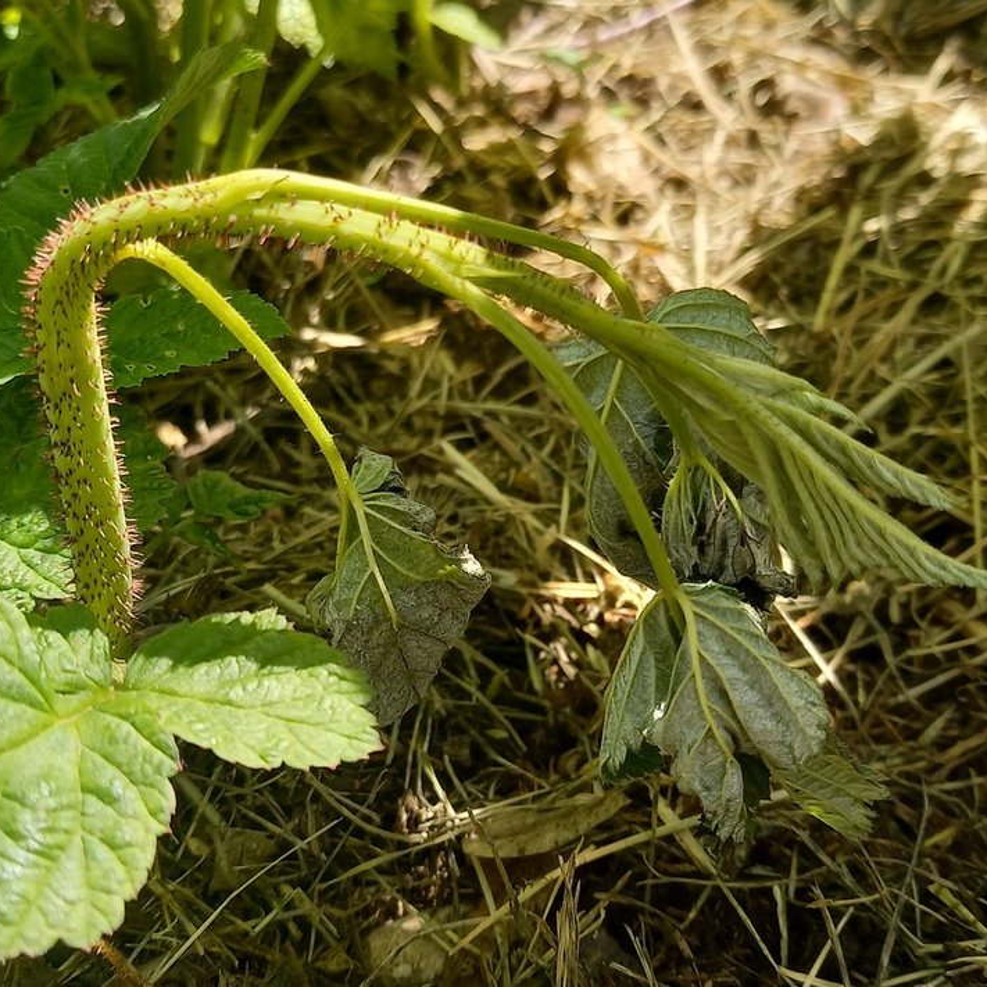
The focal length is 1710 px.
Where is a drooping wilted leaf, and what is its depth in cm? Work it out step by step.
Position in the image: (394, 589)
Opposite edges: (385, 456), (404, 710)
Size in the image = sqrt((404 - 385)^2 + (710 - 456)^2) = 255 px
True size: about 3.5 cm
Distance from the camera = focal length * true size / size in the image = 1710 * 3.5 / 255 = 23.5 cm
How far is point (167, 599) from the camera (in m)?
0.303
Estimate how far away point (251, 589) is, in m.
0.306
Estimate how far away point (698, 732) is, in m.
0.219
